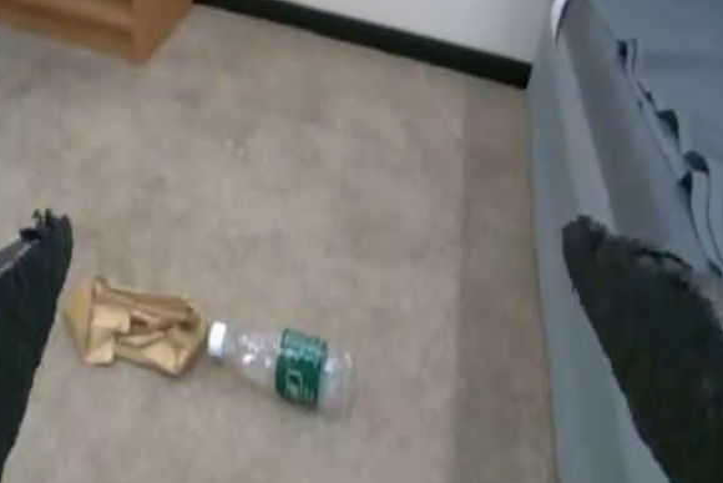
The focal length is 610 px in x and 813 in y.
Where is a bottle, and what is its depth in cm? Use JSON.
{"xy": [289, 361], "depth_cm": 71.8}
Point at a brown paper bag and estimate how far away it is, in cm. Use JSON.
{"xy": [152, 330], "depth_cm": 75.6}
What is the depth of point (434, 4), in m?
1.395
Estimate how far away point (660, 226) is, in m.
0.524
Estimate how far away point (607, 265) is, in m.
0.111
